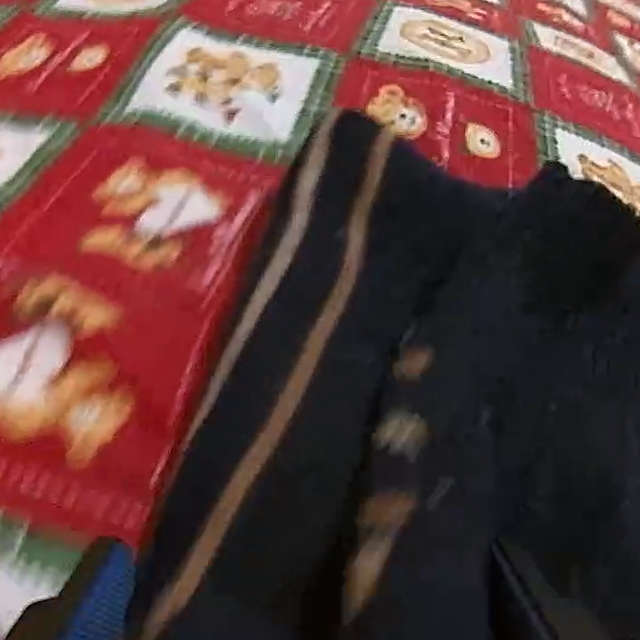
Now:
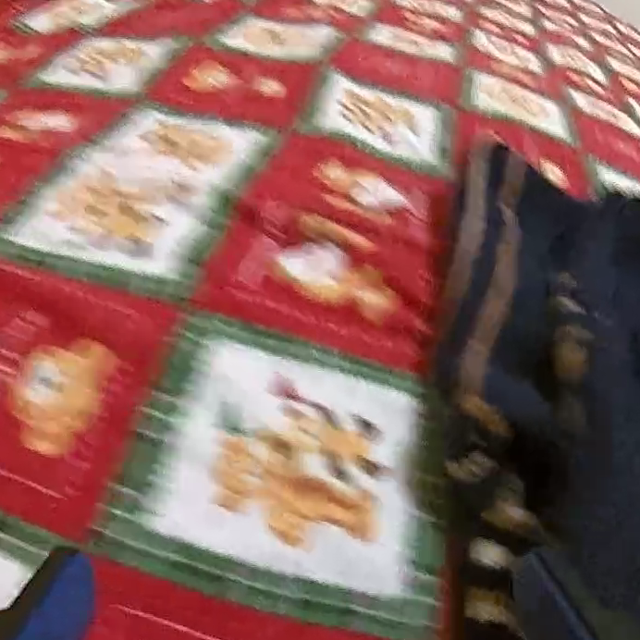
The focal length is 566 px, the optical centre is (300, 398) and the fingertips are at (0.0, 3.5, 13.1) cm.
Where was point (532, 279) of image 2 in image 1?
[361, 374]
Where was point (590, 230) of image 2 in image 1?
[482, 259]
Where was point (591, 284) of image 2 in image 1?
[469, 358]
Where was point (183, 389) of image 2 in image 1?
out of view
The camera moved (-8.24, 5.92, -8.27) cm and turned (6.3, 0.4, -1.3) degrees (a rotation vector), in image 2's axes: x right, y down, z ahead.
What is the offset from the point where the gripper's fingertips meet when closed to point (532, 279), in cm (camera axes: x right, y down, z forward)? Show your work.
In image 1: (361, 374)
Lens distortion: too large to triangulate
Depth by eye ≈ 21.4 cm
Right of the camera ≈ 9.5 cm
Down from the camera ≈ -4.9 cm
From the fingertips = (right, down, depth) - fingertips = (9.5, -4.9, 21.4) - (0.0, 3.5, 13.1) = (9.5, -8.4, 8.3) cm
Is that point where the fingertips would close? no
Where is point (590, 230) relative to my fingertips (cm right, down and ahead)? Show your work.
In image 1: (482, 259)
Lens distortion: too large to triangulate
Depth by eye ≈ 24.3 cm
Right of the camera ≈ 14.3 cm
Down from the camera ≈ -8.2 cm
From the fingertips = (right, down, depth) - fingertips = (14.3, -8.2, 24.3) - (0.0, 3.5, 13.1) = (14.3, -11.7, 11.2) cm
Is that point where the fingertips would close? no
